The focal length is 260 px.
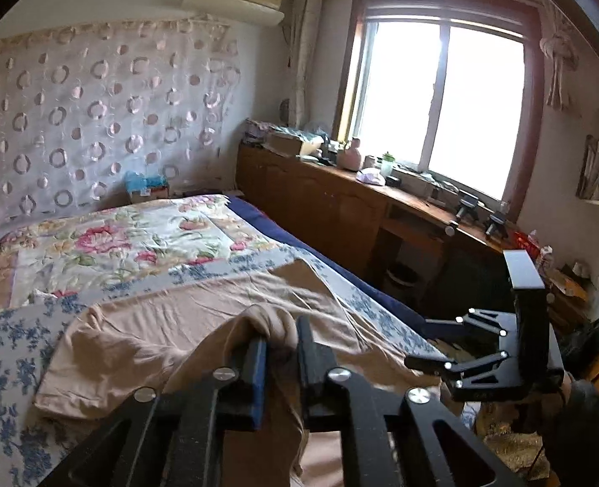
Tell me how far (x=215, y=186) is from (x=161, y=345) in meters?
2.050

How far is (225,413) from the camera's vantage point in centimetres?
5.8

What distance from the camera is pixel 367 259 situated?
4.934 feet

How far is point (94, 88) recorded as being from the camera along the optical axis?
1.092m

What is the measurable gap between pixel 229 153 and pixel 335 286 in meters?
1.982

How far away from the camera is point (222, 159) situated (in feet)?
6.782

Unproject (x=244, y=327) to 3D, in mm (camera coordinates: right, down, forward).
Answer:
(-22, 33, 98)

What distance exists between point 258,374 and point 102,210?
2040mm

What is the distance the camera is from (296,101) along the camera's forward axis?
6.544 feet

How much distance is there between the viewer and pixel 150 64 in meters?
1.290

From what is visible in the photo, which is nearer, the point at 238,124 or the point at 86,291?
the point at 86,291

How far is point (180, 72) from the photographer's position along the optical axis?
1474 mm

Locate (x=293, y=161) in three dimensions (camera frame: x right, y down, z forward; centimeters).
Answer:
(-3.8, -56.9, 176.1)

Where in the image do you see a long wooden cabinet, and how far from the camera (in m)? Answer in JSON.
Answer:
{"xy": [332, 206], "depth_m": 1.615}

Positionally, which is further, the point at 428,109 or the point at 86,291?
the point at 428,109

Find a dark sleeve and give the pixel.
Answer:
(584, 434)

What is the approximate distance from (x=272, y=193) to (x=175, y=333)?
1766 mm

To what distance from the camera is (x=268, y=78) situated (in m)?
2.004

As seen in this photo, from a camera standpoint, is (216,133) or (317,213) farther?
(216,133)

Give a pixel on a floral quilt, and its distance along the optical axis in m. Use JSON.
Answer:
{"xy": [121, 240], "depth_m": 0.846}
